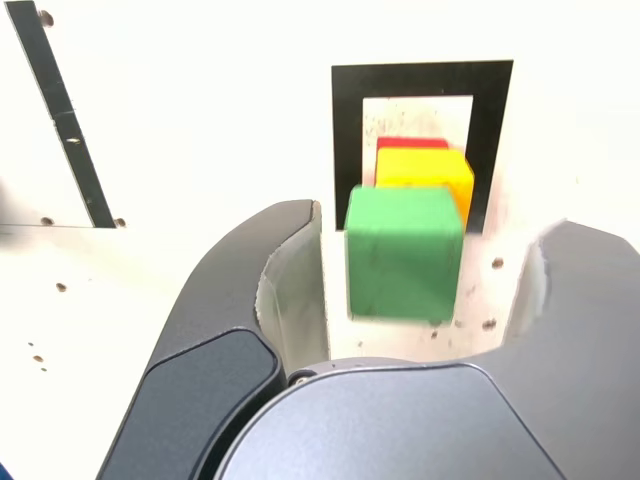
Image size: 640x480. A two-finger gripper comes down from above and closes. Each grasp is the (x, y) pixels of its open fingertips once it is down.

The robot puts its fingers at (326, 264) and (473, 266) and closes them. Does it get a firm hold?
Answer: Yes

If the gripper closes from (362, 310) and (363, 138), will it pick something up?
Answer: Yes

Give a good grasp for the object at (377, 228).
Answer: [[306, 232], [496, 236]]

